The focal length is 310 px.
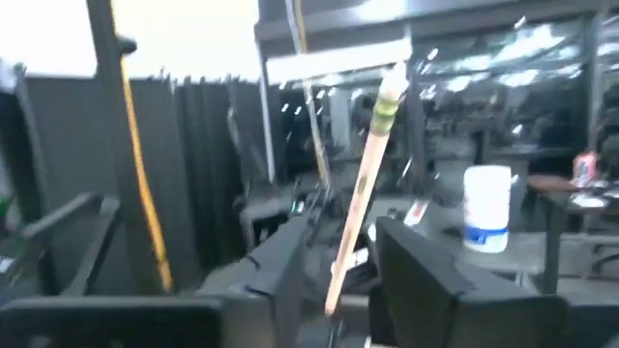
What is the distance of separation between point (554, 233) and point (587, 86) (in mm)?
1964

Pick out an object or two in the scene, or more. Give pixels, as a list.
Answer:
- pencil [362, 184]

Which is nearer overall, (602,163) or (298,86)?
(602,163)

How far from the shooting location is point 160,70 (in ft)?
8.311

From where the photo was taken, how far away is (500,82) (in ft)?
10.818

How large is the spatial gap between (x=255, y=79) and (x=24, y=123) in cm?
203.0

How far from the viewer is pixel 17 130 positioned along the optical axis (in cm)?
191.9

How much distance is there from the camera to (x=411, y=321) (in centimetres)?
7.7

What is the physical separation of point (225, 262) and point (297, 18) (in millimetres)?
2657

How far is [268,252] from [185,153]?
8.840 ft

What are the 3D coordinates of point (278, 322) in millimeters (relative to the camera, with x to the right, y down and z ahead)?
(-7, 30, 63)

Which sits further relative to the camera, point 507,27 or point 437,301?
point 507,27

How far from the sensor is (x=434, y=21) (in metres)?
3.224

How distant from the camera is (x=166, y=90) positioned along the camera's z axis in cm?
244.1

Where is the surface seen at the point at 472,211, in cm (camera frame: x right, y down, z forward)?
(43.4, 10.0, 85.3)

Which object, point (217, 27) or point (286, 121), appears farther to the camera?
point (286, 121)

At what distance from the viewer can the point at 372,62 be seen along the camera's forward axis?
3.408 m

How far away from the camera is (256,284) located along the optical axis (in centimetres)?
6.1
